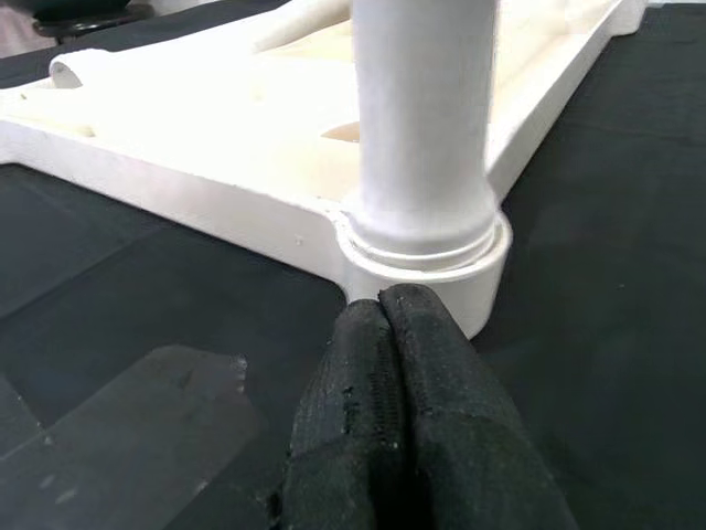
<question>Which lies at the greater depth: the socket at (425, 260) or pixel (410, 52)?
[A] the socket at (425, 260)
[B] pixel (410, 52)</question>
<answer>[A]</answer>
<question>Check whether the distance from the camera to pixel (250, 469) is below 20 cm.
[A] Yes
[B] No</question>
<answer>[A]</answer>
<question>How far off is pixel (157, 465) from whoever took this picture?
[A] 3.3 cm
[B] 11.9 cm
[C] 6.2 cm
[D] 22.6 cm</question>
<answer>[B]</answer>
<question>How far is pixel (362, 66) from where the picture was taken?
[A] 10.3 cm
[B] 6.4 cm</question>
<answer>[A]</answer>
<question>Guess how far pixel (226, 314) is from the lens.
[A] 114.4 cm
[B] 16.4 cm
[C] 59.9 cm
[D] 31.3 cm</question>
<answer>[B]</answer>
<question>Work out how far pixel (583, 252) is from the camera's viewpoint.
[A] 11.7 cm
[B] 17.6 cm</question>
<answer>[B]</answer>
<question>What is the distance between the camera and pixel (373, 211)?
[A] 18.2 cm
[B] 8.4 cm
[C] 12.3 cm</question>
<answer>[C]</answer>
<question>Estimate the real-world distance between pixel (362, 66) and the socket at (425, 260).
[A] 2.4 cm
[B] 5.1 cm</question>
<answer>[B]</answer>
